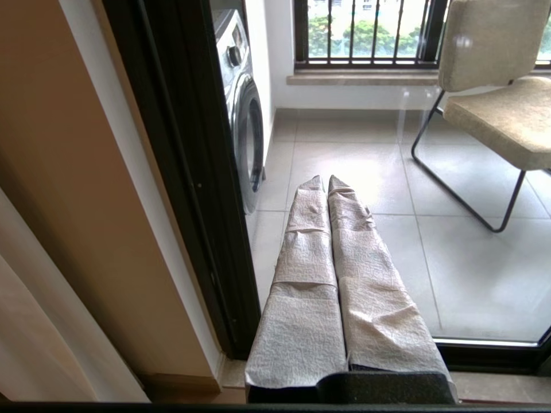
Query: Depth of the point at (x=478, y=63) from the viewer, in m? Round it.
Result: around 1.65 m
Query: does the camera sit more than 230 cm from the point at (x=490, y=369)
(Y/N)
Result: N
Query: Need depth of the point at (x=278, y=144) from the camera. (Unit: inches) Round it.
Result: around 84 in
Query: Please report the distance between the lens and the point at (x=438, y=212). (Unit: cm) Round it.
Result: around 169 cm
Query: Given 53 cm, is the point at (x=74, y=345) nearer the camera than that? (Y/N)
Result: N
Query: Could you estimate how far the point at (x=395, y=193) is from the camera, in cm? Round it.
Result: around 179 cm
